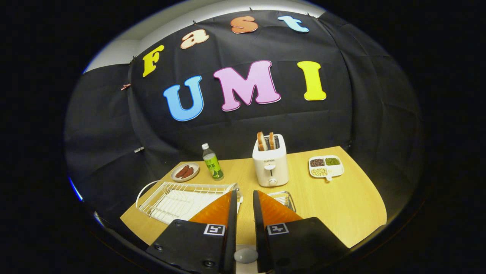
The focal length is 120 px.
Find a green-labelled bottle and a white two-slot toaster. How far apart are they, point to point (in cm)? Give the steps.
Green-labelled bottle: pixel (210, 158), depth ≈ 53.2 cm
White two-slot toaster: pixel (269, 159), depth ≈ 39.8 cm
Difference in the image plane ≈ 23.5 cm
Depth difference = 53.2 − 39.8 = 13.4 cm
Straight-line distance = √(difference in the image plane² + depth difference²) = √(23.5² + 13.4²) = 27.1 cm
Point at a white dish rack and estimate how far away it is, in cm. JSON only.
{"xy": [177, 200], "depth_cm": 44.5}
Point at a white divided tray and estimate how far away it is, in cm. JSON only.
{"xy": [335, 169], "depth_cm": 40.8}
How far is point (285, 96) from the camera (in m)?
0.651
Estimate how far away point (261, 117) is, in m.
0.710
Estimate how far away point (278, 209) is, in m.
0.092
